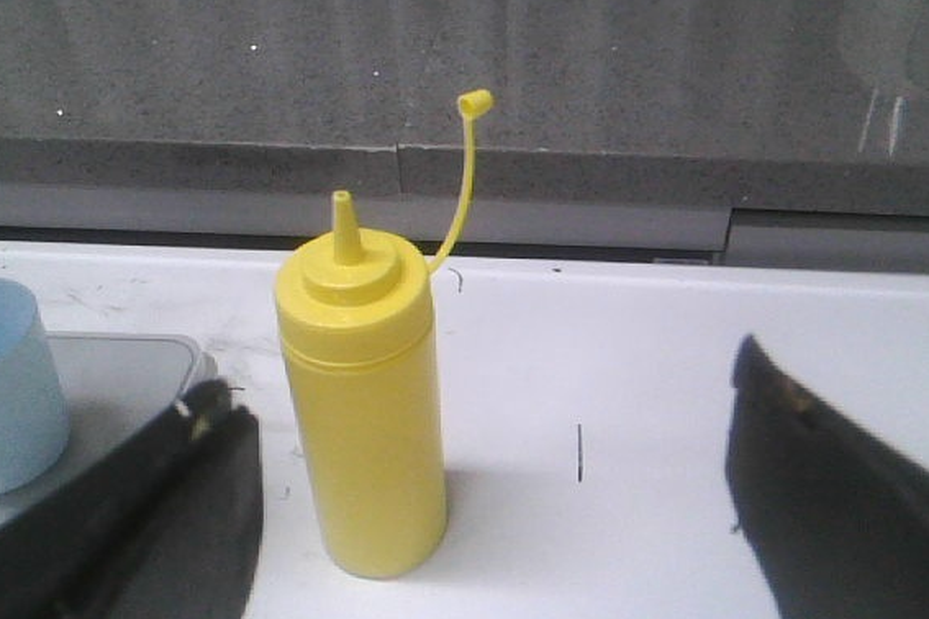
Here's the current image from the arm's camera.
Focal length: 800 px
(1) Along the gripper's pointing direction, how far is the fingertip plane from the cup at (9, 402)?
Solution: 20 centimeters
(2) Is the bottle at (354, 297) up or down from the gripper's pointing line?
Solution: down
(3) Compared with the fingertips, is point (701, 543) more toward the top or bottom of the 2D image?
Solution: bottom
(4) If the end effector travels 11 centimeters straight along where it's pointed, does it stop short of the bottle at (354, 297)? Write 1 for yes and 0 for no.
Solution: 1
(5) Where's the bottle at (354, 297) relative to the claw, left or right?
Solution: left
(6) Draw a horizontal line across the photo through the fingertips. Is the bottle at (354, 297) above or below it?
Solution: above
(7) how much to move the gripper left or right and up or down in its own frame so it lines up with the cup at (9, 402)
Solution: 20 centimeters left, then 13 centimeters down
